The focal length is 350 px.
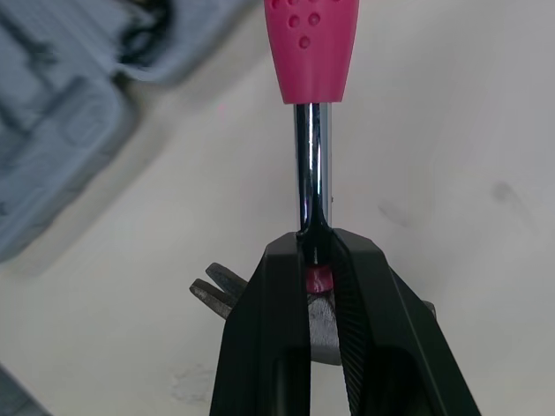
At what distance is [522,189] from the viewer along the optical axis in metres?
0.159

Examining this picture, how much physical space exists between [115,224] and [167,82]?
77 mm

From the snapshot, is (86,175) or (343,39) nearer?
(343,39)

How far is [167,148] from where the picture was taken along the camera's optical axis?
177 mm

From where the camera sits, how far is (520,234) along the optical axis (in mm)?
159

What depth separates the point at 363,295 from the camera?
0.065 metres

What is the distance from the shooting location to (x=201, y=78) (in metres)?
0.173

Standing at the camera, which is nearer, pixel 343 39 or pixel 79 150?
pixel 343 39

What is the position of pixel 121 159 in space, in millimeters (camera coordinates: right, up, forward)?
(-78, 24, 175)

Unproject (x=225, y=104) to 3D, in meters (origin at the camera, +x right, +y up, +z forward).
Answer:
(-0.025, 0.051, 0.172)

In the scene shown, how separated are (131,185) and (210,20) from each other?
89 millimetres

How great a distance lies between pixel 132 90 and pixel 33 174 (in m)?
0.070

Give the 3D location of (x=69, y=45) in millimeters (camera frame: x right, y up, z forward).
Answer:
(-103, 80, 172)

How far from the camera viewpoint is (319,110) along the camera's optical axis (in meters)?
0.092

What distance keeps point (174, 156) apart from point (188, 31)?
5.9 cm

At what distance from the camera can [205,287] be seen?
110mm

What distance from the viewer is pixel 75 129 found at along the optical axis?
0.576ft

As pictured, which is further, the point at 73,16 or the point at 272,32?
the point at 73,16

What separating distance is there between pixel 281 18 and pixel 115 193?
0.441ft

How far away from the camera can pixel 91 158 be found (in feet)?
0.561

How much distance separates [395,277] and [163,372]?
6.07 inches
